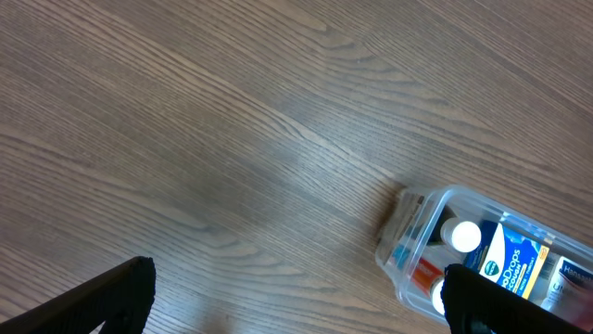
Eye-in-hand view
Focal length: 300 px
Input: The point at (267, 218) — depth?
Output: That's 0.369 m.
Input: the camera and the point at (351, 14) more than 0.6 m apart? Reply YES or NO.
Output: NO.
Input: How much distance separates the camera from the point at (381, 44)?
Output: Around 0.376 m.
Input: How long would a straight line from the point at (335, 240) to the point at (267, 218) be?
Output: roughly 0.092 m
